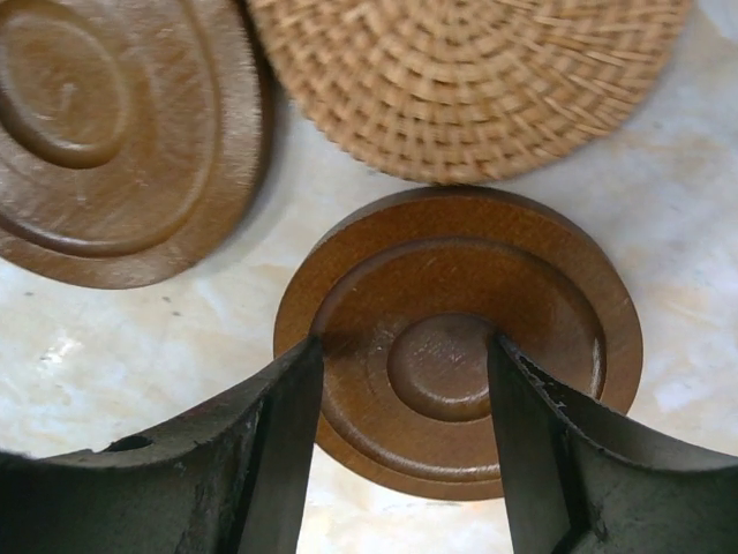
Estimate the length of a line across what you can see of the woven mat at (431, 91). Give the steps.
Actual size ~ 8.6 cm
Edges: (288, 91), (649, 91)
Size in pixels = 649 - 288 = 361 px
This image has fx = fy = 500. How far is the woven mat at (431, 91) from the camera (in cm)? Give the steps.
Depth = focal length * actual size / size in pixels = 500 * 8.6 / 361 = 11.9 cm
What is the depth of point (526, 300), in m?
0.140
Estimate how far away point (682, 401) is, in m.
0.160
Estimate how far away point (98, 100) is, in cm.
12.5
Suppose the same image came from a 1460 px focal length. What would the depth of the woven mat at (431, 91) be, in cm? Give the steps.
Depth = focal length * actual size / size in pixels = 1460 * 8.6 / 361 = 34.8 cm
